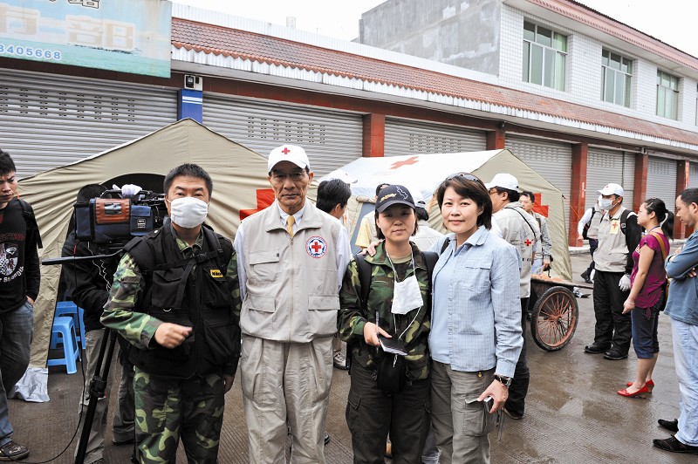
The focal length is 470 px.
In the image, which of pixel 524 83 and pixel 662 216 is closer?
pixel 662 216

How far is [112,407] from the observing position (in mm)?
3791

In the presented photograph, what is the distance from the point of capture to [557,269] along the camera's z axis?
796 centimetres

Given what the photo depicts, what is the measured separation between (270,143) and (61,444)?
6260 mm

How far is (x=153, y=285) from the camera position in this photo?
6.84 ft

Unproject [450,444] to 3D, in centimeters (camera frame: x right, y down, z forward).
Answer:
(48, 100, 221)

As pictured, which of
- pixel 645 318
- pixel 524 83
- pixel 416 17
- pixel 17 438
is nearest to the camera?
pixel 17 438

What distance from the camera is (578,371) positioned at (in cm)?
479

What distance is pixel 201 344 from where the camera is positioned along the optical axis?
7.00 ft

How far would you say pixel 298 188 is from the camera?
2.31 metres

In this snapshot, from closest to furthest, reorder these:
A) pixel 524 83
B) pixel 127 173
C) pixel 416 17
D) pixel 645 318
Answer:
1. pixel 645 318
2. pixel 127 173
3. pixel 524 83
4. pixel 416 17

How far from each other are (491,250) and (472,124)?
394 inches

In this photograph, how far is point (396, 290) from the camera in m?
2.20

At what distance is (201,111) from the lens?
7.63 meters

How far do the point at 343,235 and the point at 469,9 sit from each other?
1365 centimetres

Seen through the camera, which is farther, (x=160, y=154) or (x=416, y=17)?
(x=416, y=17)

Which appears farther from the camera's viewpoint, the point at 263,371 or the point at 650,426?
the point at 650,426

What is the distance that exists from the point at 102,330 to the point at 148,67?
4758mm

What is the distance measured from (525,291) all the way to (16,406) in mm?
4256

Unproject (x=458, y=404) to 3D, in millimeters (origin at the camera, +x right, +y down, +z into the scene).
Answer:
(494, 778, 2127)

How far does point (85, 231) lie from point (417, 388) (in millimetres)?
2007

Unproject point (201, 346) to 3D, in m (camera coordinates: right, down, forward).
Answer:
(-0.67, 0.52, 2.13)

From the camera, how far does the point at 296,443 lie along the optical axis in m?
2.21
